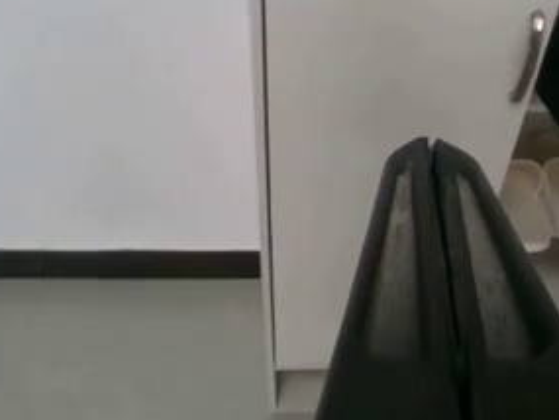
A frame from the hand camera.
Weighing the spot at pixel (173,195) against the spot at pixel (332,271) for camera distance, the nearer is the spot at pixel (332,271).
The distance separating the spot at pixel (332,271) and the spot at pixel (71,150) is roughly 482mm.
In this image, the depth of the spot at pixel (299,134) is roughly 603mm.
The direct distance between the spot at pixel (269,305) and the spot at pixel (26,103) works out to 463mm.
The straight-line distance between the spot at pixel (173,195) and the spot at pixel (2,75) is 301mm.
The z-distance from the camera to the spot at pixel (71,150) is 1021mm.
Relative to the spot at pixel (269,305), the spot at pixel (2,75) is further back by 129mm.
